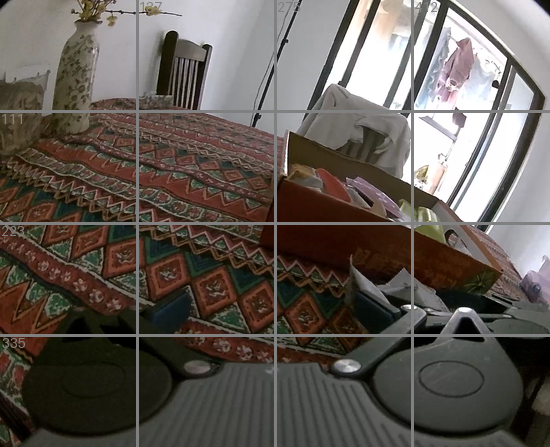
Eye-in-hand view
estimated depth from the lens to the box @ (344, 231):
221 mm
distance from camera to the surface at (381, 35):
1589 mm
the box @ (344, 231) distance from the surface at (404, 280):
84 mm
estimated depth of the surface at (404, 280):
228 mm
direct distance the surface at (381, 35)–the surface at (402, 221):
2234 mm
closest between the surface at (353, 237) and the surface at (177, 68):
The surface at (353, 237)
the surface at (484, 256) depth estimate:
284 mm
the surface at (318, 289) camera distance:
218 mm
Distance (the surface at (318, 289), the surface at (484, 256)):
283 mm
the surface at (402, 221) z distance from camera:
295 mm
